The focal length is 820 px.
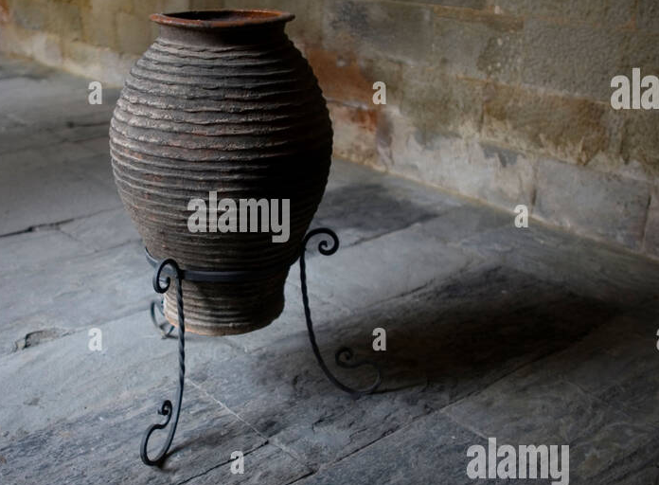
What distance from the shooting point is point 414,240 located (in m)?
3.71

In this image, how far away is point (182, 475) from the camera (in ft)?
6.89

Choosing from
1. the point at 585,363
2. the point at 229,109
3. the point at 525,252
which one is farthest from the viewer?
the point at 525,252

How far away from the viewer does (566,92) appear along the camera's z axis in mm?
3712

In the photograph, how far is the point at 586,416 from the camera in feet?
8.10

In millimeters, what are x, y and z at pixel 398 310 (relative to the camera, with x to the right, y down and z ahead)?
(249, 251, 3067)

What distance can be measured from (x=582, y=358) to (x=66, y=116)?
13.6ft

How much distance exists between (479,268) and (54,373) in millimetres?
1774

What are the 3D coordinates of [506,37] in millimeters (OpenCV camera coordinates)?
(795, -933, 3870)

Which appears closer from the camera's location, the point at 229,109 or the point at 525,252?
the point at 229,109

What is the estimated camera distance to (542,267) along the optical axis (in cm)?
348

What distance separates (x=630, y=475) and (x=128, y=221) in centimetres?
244

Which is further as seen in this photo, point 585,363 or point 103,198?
point 103,198

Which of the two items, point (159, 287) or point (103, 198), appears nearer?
point (159, 287)

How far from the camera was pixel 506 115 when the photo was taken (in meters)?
3.97

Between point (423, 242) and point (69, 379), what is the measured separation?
1754 millimetres

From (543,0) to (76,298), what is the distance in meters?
2.36

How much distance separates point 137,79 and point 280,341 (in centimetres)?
105

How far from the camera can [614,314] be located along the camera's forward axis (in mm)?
3095

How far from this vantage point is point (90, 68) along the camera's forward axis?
266 inches

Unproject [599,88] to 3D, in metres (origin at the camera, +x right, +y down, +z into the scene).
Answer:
(1.12, -0.64, 3.60)

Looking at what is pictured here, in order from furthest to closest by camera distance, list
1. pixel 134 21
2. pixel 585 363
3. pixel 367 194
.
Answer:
pixel 134 21 > pixel 367 194 > pixel 585 363

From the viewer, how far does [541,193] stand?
3.92m
